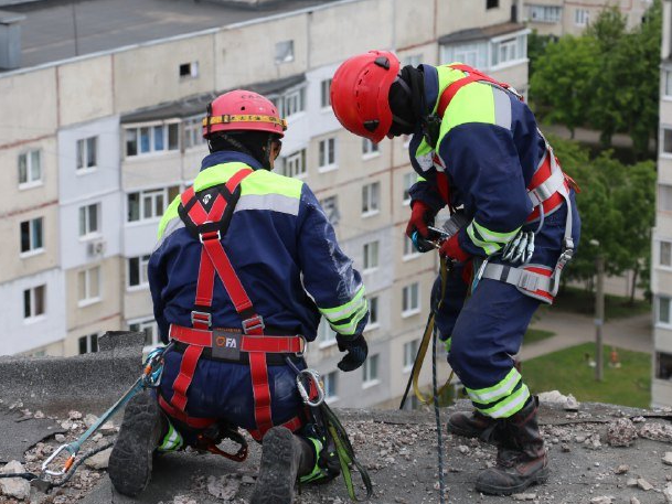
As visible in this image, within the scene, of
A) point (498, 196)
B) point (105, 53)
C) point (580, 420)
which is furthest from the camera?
point (105, 53)

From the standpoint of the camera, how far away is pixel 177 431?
13176mm

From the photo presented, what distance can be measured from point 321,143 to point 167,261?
134 ft

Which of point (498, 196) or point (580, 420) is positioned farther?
point (580, 420)

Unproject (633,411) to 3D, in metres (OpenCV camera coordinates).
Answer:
(2.31, 1.24, 15.44)

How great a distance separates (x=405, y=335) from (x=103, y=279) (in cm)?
1166

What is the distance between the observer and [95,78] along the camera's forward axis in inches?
1826

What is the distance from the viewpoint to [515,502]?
43.5 feet

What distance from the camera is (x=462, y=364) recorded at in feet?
43.0

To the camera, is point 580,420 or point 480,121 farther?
point 580,420

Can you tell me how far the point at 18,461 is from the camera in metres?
14.0

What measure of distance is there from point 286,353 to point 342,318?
429 millimetres

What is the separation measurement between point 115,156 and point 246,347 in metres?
35.5

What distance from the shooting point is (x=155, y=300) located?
43.2 feet

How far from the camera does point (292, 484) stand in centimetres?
1230

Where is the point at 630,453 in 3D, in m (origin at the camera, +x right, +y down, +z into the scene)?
(2.11, 1.45, 14.25)

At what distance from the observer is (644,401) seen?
55070 millimetres

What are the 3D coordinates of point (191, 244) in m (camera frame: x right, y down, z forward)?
(-0.93, -0.05, 12.69)

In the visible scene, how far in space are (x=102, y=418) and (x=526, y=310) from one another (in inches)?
116

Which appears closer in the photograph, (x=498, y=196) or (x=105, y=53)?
(x=498, y=196)

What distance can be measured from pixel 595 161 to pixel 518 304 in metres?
53.3

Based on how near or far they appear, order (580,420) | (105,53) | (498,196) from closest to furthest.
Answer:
(498,196) → (580,420) → (105,53)

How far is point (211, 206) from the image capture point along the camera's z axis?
12670mm
